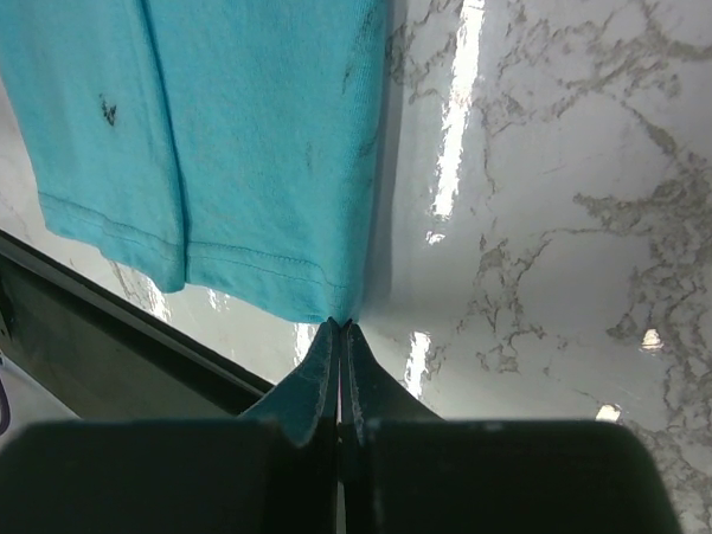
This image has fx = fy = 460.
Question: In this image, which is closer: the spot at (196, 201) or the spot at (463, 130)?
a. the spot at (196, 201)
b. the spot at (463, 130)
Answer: b

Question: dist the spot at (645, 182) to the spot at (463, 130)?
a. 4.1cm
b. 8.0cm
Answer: a

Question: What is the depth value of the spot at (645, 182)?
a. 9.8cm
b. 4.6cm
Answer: a

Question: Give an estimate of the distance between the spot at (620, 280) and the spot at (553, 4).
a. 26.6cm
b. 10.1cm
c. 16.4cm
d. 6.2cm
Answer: d

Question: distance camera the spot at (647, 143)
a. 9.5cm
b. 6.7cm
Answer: a

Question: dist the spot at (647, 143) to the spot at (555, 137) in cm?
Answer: 1.8cm.

